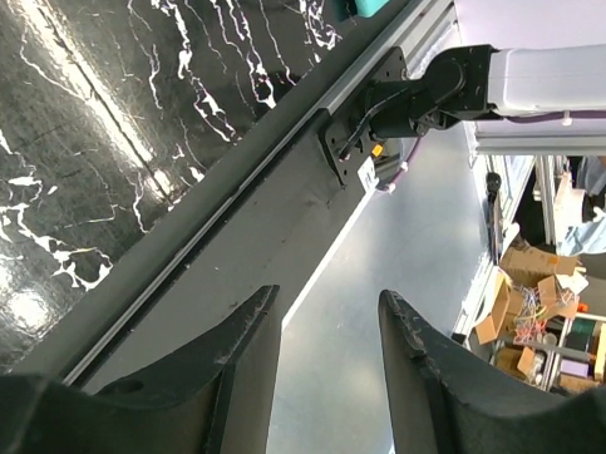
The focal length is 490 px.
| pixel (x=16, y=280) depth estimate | 28.8 cm |
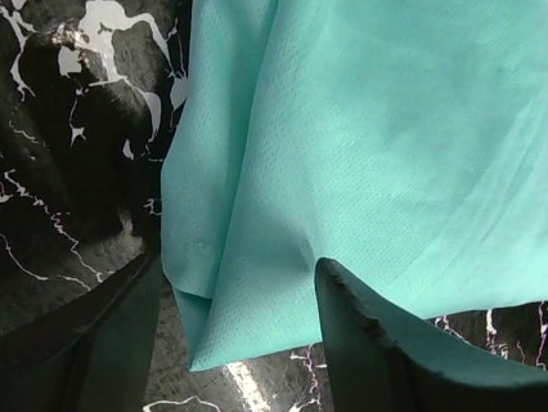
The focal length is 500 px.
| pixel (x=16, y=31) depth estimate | 12.5 cm |
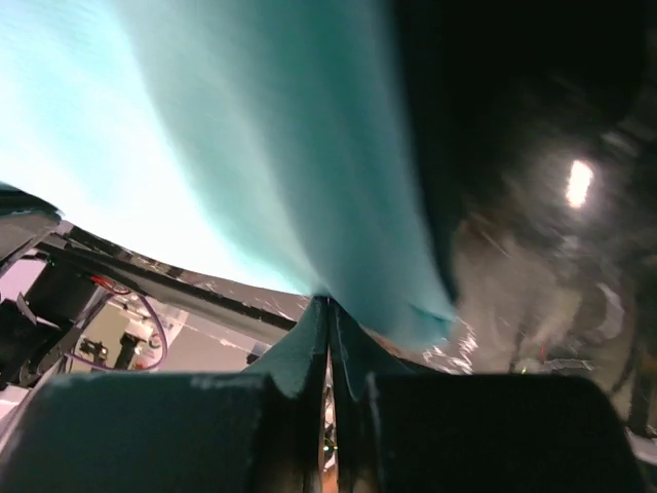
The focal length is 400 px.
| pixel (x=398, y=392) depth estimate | 3.3 cm |
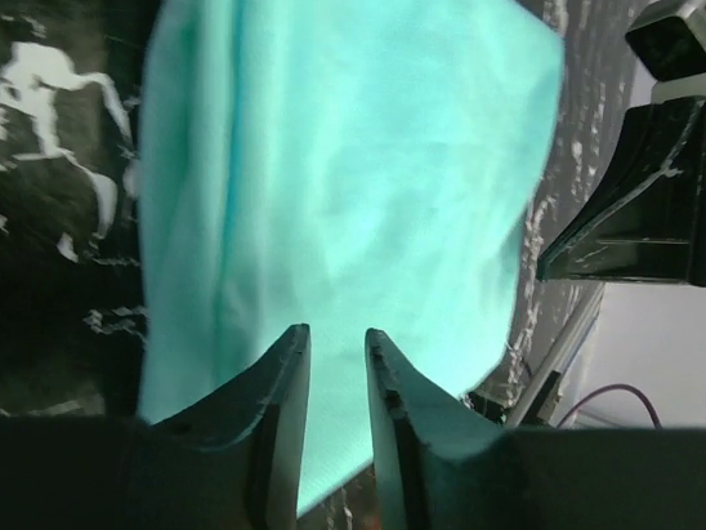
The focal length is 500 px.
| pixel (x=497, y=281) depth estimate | 28.2 cm |
